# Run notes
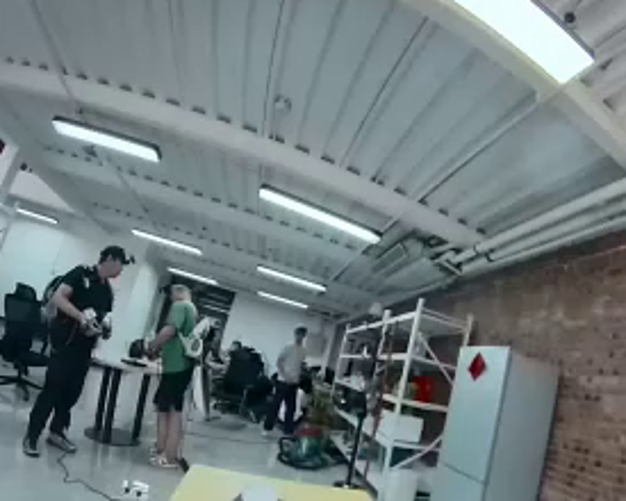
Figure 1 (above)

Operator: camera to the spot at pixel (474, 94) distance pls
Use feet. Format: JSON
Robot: {"answer_ft": 6.4}
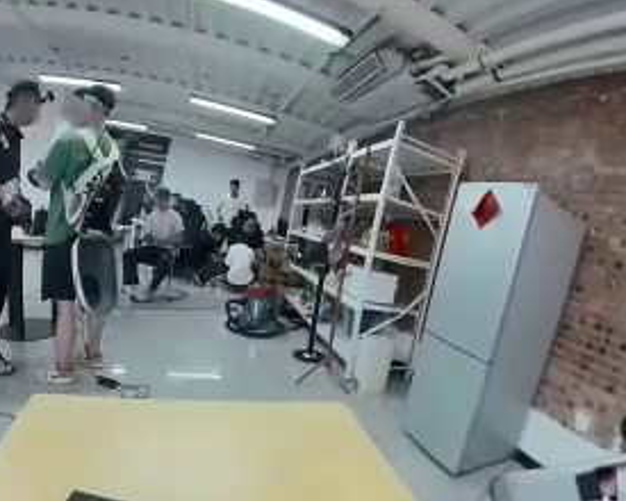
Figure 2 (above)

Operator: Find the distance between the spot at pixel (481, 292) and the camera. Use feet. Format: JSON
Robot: {"answer_ft": 4.7}
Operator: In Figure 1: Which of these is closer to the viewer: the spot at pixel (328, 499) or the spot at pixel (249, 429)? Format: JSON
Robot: {"answer": "spot at pixel (328, 499)"}
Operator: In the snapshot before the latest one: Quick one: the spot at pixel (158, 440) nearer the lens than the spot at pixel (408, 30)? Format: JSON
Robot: {"answer": false}
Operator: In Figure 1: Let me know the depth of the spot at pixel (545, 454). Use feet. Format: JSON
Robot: {"answer_ft": 5.2}
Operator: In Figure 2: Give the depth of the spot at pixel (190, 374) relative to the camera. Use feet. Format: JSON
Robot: {"answer_ft": 7.8}
